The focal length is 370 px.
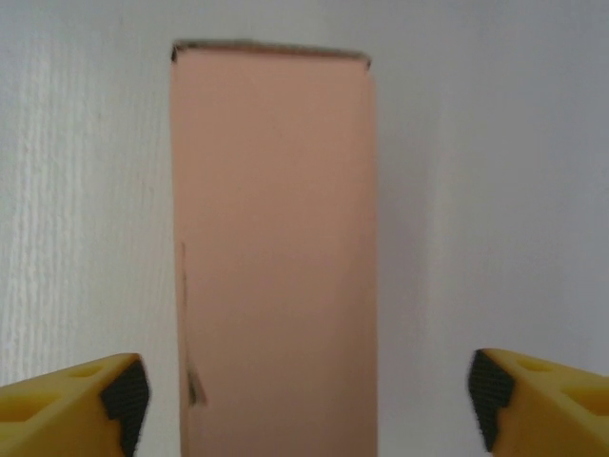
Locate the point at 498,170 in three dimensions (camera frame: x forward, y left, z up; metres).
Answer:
(0.199, -0.103, 0.031)

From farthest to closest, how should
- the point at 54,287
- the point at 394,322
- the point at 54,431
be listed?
the point at 394,322 > the point at 54,287 > the point at 54,431

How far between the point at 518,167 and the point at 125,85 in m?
0.202

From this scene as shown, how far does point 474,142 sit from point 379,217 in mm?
67

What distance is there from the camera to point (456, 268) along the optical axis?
19.6cm

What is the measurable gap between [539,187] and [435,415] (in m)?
0.137

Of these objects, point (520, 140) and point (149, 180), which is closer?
point (149, 180)

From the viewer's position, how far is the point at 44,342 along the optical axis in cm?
15.8

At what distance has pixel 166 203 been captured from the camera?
0.547 ft

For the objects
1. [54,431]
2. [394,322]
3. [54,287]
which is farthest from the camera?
[394,322]

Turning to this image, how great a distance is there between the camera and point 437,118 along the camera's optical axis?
0.627ft

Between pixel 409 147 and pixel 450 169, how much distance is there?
0.026m

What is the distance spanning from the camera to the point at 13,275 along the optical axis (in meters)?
0.155

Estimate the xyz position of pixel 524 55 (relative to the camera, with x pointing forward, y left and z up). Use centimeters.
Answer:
(20.0, -11.9, 9.4)

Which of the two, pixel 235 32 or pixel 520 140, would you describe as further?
pixel 520 140

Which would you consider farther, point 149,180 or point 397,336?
point 397,336

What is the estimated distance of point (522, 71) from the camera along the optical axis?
0.657ft

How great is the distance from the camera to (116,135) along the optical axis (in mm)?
162

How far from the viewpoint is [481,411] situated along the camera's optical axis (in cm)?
8.8

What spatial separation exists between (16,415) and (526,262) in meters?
0.223

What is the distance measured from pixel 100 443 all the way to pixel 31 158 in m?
0.131

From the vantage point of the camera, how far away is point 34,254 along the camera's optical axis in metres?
0.157

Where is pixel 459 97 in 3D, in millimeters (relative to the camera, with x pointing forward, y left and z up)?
(193, -80, 68)
